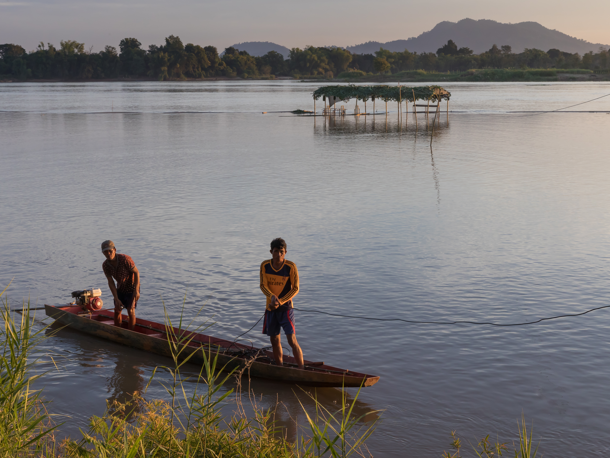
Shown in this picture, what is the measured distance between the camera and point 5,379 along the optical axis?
502 cm

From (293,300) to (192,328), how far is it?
207 cm

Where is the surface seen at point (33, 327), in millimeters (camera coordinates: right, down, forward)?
(-4327, 1563, 10208)

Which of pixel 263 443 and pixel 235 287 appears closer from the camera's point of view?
pixel 263 443

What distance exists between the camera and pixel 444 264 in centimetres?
1265

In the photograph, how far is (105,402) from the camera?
7616mm

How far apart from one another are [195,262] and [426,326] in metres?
5.21

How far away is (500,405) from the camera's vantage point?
730cm

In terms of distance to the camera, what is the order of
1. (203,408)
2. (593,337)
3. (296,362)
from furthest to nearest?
1. (593,337)
2. (296,362)
3. (203,408)

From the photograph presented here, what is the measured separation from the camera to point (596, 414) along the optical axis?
7.05 m

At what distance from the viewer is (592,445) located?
21.3 feet

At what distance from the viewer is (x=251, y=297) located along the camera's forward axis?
433 inches

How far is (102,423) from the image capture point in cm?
527

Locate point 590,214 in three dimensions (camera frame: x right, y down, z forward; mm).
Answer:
(7541, -382, 16618)

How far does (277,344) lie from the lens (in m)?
7.72

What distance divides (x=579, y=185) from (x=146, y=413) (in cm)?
1793

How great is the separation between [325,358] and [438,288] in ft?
11.2

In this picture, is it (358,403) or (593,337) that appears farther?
(593,337)

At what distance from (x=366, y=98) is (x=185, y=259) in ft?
128

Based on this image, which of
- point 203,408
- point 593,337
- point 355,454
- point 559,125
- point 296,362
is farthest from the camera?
point 559,125

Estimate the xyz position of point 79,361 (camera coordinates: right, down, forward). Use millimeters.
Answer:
(-3115, 1834, 8824)

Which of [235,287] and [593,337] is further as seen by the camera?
[235,287]

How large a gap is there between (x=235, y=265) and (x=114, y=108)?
2430 inches
